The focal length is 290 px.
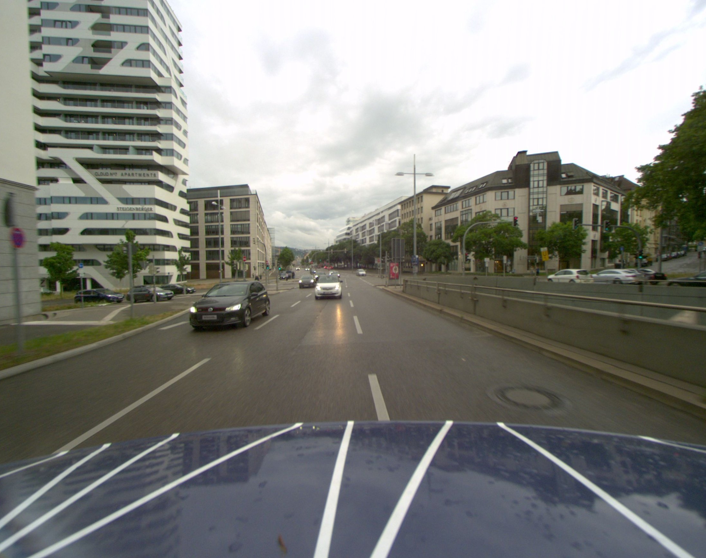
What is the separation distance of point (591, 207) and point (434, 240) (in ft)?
102

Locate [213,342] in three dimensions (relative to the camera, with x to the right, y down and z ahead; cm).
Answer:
(-363, 166, 760)

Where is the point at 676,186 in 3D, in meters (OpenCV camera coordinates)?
(24.99, -7.09, 22.59)

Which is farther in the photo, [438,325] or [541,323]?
[438,325]

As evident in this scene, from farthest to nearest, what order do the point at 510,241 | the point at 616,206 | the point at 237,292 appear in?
the point at 616,206, the point at 510,241, the point at 237,292

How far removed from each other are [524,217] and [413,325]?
62.5 m

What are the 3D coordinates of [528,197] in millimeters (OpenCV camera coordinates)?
(35893, -16580, 59649)

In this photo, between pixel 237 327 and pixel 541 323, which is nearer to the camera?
pixel 541 323

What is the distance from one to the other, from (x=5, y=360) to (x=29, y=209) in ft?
28.5

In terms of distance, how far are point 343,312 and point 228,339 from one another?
544 cm

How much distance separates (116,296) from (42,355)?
2912cm

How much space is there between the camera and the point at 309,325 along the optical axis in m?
9.65

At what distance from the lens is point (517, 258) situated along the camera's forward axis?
61.0 metres

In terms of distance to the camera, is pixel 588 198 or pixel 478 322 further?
pixel 588 198

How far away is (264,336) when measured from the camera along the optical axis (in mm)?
8152

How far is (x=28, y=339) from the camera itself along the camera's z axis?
8.46m

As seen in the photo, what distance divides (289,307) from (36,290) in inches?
388

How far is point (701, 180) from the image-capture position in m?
21.4

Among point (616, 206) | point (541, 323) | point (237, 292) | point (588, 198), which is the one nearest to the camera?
point (541, 323)

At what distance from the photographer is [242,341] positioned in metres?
7.63

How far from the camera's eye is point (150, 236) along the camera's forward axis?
57.9 meters

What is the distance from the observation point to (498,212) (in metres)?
62.1

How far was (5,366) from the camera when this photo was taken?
5.30 m
